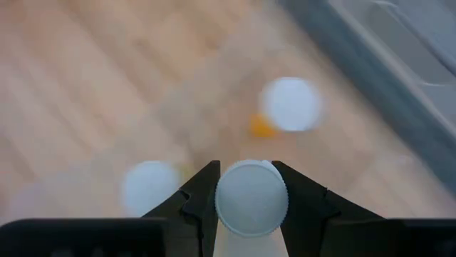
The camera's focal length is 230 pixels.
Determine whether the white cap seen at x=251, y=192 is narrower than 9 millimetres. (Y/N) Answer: N.
